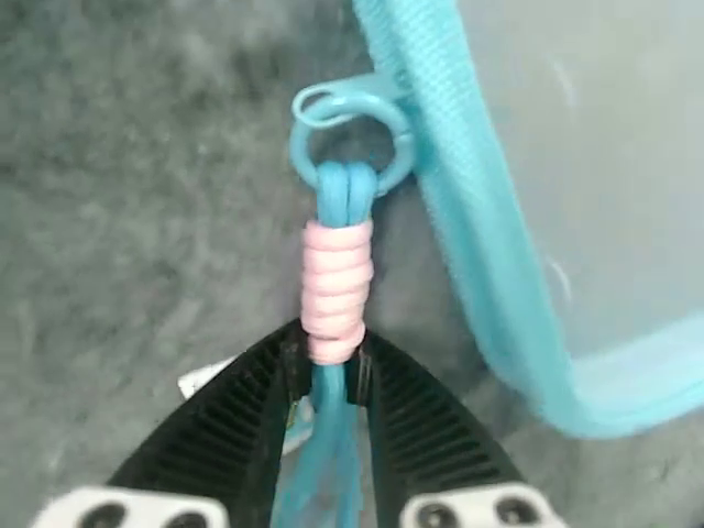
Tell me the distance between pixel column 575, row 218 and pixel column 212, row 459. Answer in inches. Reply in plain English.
The straight-line distance between pixel column 575, row 218 and pixel column 212, row 459 is 3.8 inches.

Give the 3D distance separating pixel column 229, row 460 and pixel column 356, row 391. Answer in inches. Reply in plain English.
The straight-line distance between pixel column 229, row 460 and pixel column 356, row 391 is 1.4 inches.

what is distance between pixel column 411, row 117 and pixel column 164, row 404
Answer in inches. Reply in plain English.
A straight line from pixel column 411, row 117 to pixel column 164, row 404 would be 3.6 inches long.

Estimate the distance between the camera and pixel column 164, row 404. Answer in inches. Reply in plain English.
From the viewpoint of this photo, pixel column 164, row 404 is 4.9 inches away.

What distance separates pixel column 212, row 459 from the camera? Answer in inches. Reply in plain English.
As far as I can tell, pixel column 212, row 459 is 3.3 inches from the camera.

